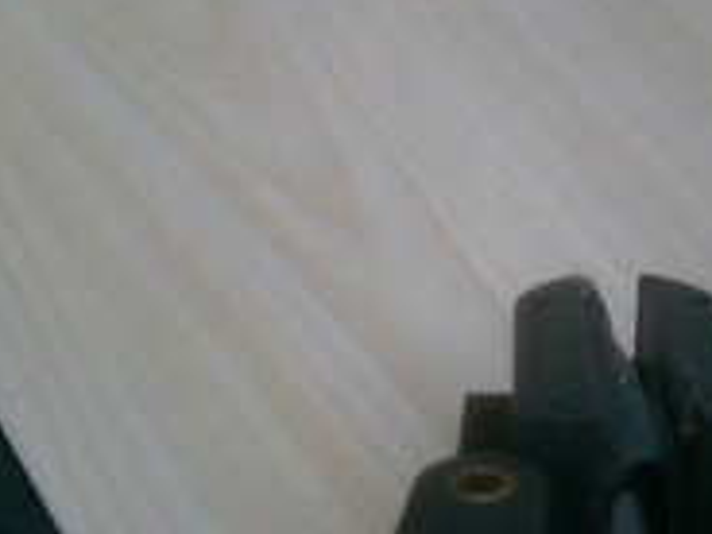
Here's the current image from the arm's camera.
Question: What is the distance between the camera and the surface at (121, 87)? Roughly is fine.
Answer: 168 mm, roughly.

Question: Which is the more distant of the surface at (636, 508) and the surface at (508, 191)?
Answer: The surface at (508, 191), it's more distant.

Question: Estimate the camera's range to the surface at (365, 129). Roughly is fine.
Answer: The camera is 156 mm from the surface at (365, 129).

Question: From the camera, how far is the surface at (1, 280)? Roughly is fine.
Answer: The surface at (1, 280) sits about 157 mm away.

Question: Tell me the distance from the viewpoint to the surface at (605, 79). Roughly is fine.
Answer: 151 mm or so.

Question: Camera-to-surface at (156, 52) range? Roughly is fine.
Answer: It's 170 mm away.

